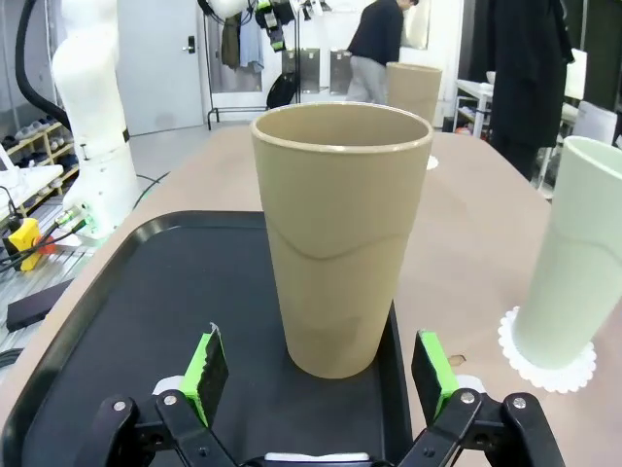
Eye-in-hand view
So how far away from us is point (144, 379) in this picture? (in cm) 21.0 centimetres
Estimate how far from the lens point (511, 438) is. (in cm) 7.3 centimetres
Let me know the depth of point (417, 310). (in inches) 10.8 inches
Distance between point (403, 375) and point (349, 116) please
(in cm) 15.9 centimetres
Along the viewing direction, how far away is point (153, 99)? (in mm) 3546 millimetres
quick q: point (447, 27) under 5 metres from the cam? yep
